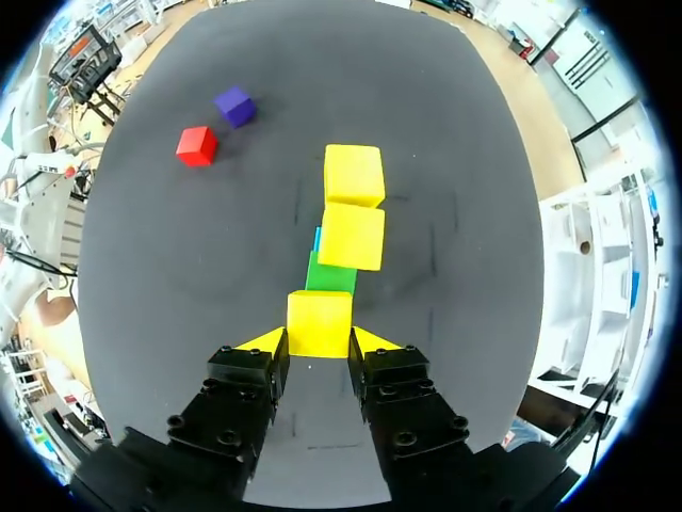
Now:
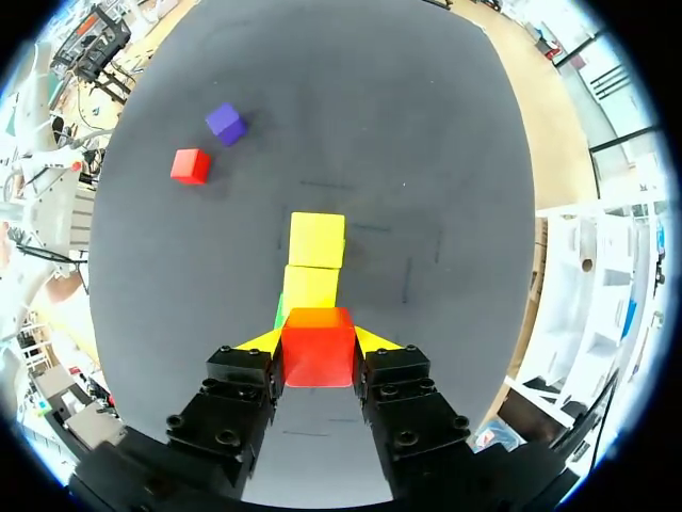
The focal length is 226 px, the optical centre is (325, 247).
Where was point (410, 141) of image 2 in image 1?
[414, 120]
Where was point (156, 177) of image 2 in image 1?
[159, 162]
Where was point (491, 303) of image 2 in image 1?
[513, 272]
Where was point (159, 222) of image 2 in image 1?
[159, 208]
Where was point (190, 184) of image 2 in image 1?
[197, 164]
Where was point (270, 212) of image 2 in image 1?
[283, 187]
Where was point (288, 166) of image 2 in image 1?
[300, 143]
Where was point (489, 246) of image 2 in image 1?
[501, 215]
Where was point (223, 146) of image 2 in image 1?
[230, 128]
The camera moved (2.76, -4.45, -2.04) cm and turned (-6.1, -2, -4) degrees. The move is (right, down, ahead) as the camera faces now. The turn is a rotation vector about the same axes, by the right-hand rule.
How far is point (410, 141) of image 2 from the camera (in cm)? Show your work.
Same point in image 1: (414, 120)
Lens distortion: too large to triangulate
Estimated depth ≈ 21.8 cm
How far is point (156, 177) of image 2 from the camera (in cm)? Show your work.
Same point in image 1: (159, 162)
Lens distortion: too large to triangulate
Estimated depth ≈ 21.1 cm
